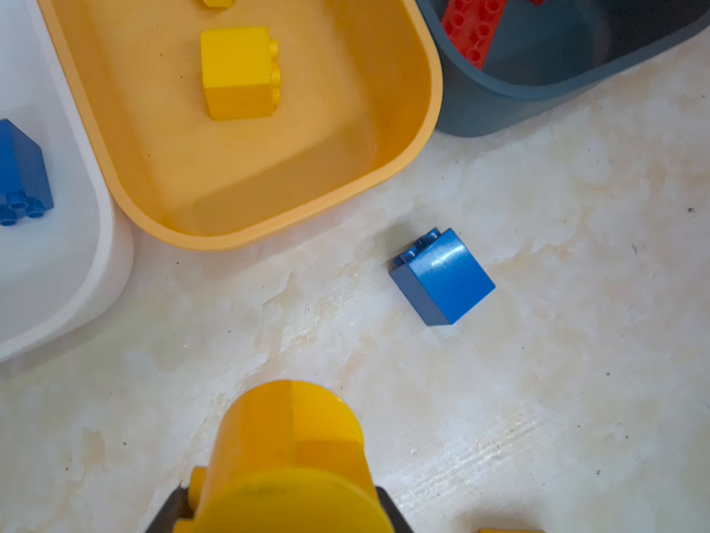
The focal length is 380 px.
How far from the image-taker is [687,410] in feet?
0.891

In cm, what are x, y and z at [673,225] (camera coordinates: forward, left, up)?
(29.0, -19.5, 2.3)

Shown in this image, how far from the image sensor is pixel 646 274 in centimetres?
28.1

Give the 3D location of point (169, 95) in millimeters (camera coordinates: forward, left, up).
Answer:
(226, 117, 101)

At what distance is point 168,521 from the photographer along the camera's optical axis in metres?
0.070

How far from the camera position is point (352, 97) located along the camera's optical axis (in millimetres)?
252

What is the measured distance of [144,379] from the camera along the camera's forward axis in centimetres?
20.1

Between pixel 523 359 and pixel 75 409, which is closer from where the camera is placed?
pixel 75 409

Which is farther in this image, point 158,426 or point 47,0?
point 158,426

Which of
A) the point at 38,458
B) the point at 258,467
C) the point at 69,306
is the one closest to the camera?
the point at 258,467

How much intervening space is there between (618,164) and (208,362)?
28.5 centimetres

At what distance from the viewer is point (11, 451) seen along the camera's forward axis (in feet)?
0.584

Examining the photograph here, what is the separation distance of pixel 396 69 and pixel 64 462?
27.6cm

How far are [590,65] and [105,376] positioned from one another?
1.165ft

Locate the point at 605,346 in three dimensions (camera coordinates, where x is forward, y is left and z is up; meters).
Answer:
(0.267, -0.147, -0.047)

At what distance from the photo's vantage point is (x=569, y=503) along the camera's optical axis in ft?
0.809

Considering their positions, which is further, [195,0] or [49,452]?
[195,0]

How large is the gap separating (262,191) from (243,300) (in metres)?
0.064

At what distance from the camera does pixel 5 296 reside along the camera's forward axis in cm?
18.7

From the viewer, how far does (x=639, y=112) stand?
0.979 ft

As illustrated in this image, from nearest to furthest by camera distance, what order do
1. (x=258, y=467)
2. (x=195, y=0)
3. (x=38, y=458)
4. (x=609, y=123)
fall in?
(x=258, y=467), (x=38, y=458), (x=195, y=0), (x=609, y=123)

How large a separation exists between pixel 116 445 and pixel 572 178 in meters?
0.320

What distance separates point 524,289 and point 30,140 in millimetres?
309
